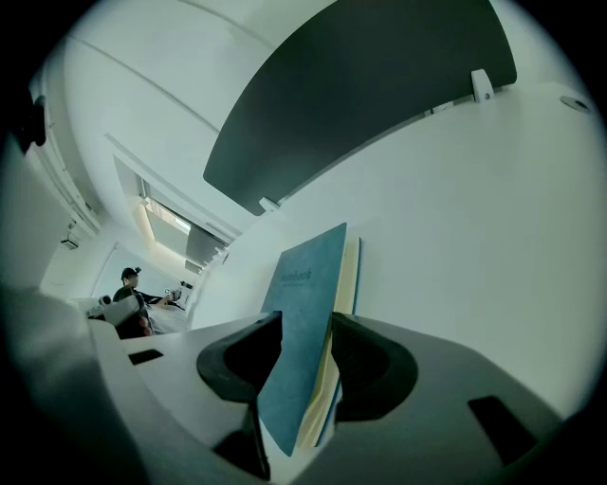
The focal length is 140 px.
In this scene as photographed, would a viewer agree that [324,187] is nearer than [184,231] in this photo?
Yes

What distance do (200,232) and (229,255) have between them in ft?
0.949

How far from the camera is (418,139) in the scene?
17.1 centimetres

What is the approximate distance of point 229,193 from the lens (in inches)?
17.16

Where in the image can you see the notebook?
[304, 313]

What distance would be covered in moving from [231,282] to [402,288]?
48.5 centimetres

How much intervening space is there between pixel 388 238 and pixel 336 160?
24.4 cm

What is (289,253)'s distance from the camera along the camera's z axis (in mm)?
212

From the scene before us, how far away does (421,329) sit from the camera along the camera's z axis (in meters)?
0.086

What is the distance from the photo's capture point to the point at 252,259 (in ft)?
1.338

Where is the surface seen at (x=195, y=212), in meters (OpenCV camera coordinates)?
(-0.645, -0.179, 0.708)

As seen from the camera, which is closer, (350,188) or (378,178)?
(378,178)

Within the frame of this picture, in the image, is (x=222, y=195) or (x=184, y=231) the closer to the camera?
(x=222, y=195)

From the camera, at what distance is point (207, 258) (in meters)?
1.095

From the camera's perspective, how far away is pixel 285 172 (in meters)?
0.351

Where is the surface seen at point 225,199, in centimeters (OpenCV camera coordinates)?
(-39.2, -21.3, 62.5)

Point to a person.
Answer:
(129,278)

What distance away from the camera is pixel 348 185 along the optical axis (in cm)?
24.9

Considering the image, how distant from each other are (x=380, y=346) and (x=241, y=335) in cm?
7.3
